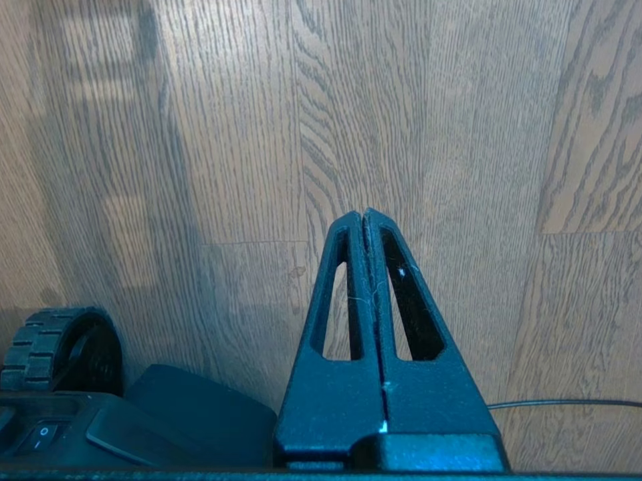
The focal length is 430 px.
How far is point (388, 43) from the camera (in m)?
0.399
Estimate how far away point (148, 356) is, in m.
0.571
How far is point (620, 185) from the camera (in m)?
0.445
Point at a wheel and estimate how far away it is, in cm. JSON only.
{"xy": [63, 356], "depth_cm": 44.6}
